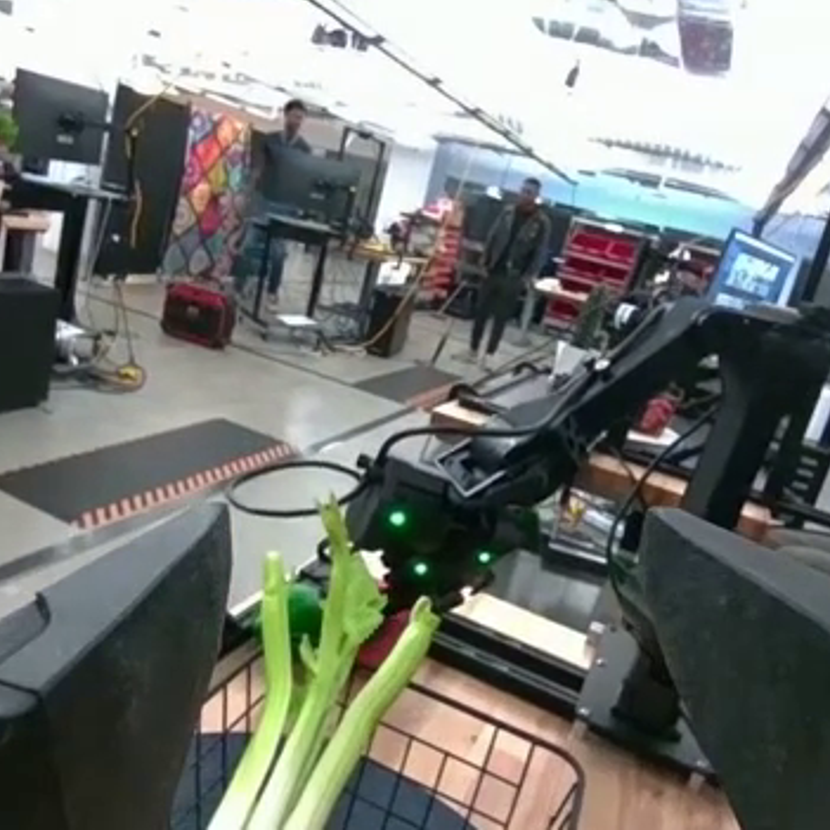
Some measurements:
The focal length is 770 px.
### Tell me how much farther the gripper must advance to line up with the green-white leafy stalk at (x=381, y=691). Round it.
Approx. 31 centimeters

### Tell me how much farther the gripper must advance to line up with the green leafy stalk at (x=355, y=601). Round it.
Approx. 36 centimeters

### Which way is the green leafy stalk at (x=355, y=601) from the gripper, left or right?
Left

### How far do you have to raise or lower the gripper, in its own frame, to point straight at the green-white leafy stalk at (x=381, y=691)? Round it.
Down: 29 centimeters

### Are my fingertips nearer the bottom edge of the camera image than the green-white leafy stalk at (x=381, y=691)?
No

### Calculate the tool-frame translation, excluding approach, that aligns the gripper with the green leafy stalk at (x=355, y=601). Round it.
Left: 3 centimeters / down: 25 centimeters

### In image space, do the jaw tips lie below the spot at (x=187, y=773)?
No

